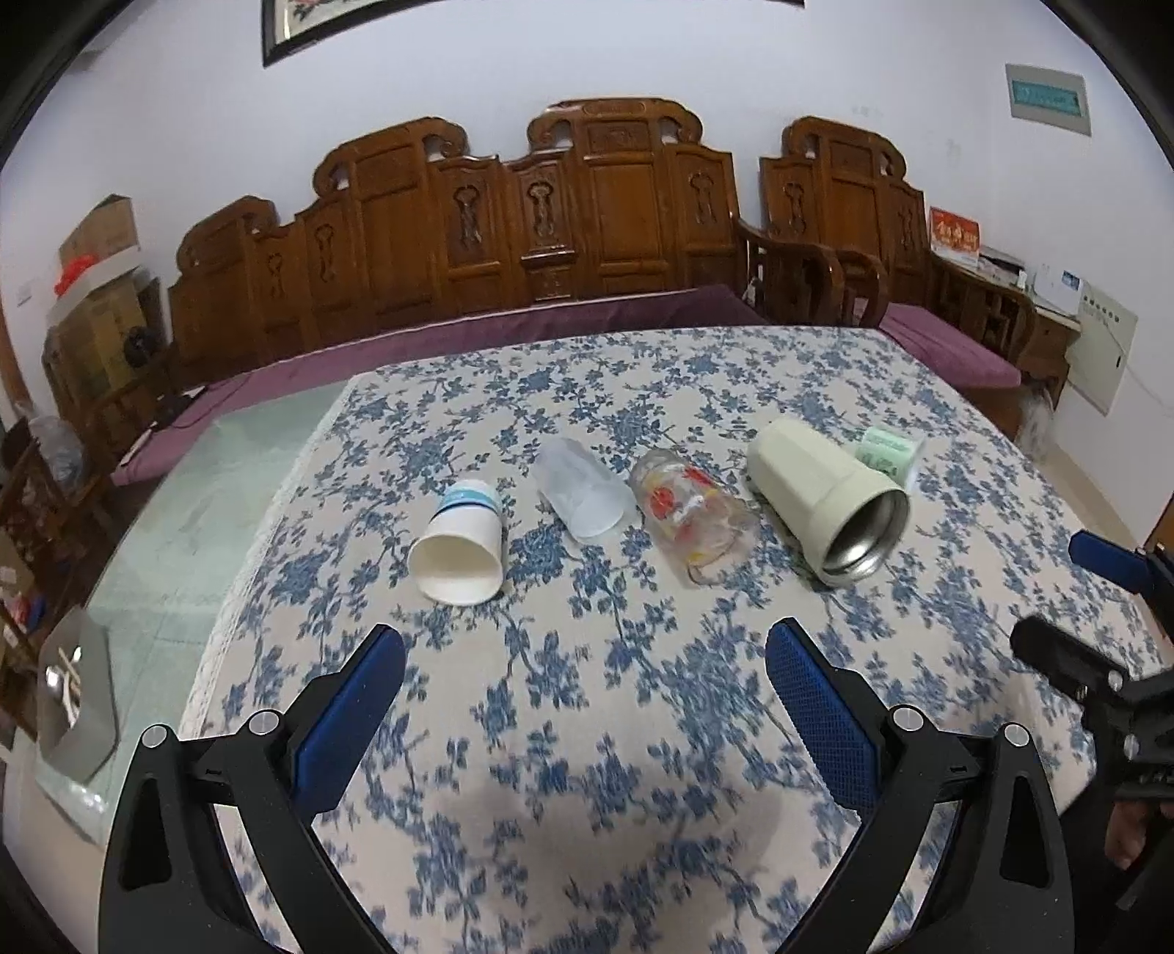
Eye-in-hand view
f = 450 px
### If air were blown at the cream steel-lined tumbler from the photo's middle outward, which way would the cream steel-lined tumbler be pushed, left or right?
Right

### Tap the frosted plastic cup at x=582, y=490 on its side farthest from the cream steel-lined tumbler. Does it scoot right or left as the camera sees it?
Right

### Someone meant to say 'the left one' of the white paper cup at x=459, y=547 and the small green cup at x=890, y=453, as the camera sees them, but said 'the right one' by mistake. Which did they intend, the small green cup at x=890, y=453 or the white paper cup at x=459, y=547?
The white paper cup

### If the white paper cup at x=459, y=547 were pushed toward the right edge of the photo, would it get horizontally farther from the small green cup at x=890, y=453?
No

